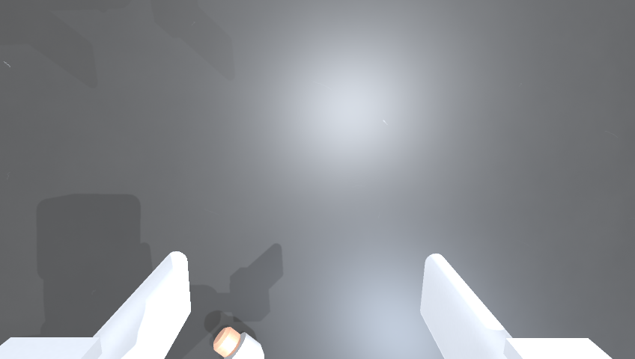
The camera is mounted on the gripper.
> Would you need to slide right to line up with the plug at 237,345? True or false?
False.
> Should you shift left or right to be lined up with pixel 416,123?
right
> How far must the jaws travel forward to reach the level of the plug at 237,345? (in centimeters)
10.0
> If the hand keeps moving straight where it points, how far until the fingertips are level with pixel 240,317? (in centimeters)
11.9
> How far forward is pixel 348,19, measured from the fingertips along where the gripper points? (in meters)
0.164
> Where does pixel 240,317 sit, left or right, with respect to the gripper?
left
